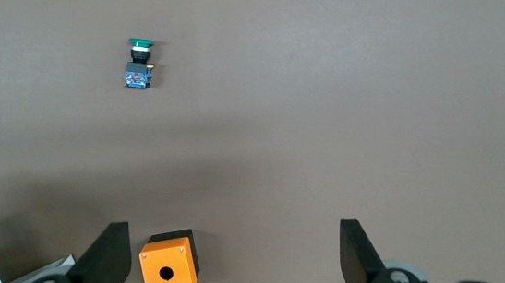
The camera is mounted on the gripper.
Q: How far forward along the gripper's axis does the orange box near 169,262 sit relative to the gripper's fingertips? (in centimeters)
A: About 36.0 centimeters along the axis.
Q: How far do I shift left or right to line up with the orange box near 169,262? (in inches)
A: About 4.9 inches to the left, I think.
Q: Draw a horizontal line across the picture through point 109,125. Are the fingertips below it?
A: Yes.
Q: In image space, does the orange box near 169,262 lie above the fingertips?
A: No.
